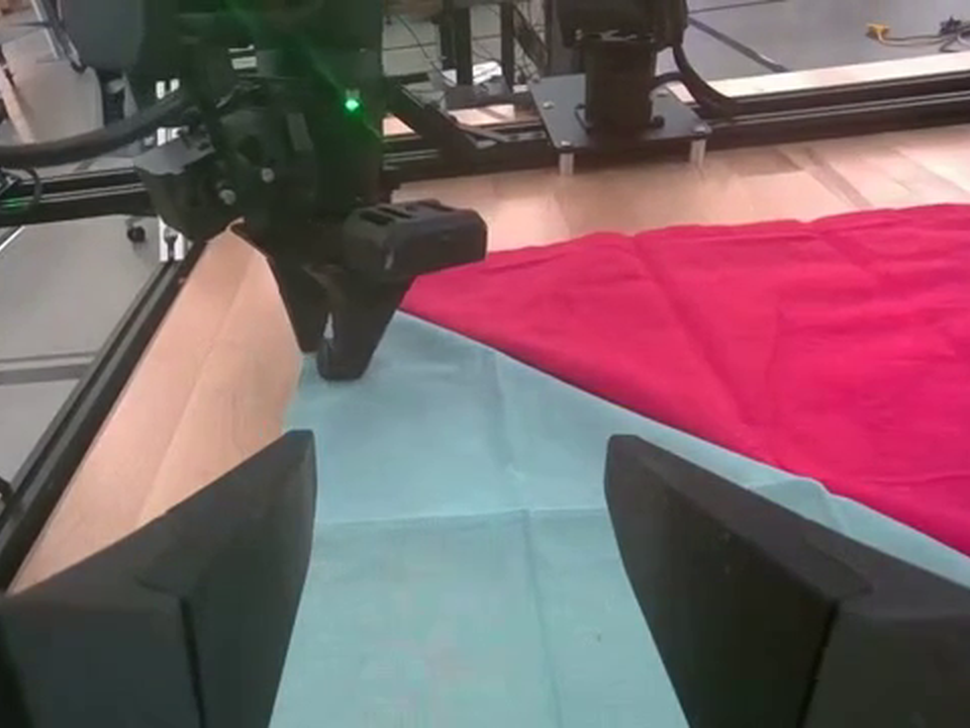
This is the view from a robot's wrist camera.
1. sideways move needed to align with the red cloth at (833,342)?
right 20.5 cm
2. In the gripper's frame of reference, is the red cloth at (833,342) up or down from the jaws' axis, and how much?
down 5.1 cm
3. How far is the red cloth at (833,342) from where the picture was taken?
about 32.9 cm
